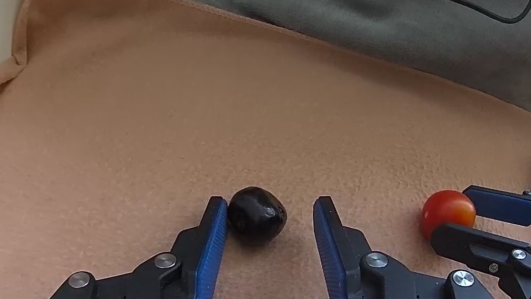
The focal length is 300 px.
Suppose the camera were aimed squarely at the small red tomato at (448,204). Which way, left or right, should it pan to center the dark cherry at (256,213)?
left
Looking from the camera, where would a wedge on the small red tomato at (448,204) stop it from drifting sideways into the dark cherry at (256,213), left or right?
left
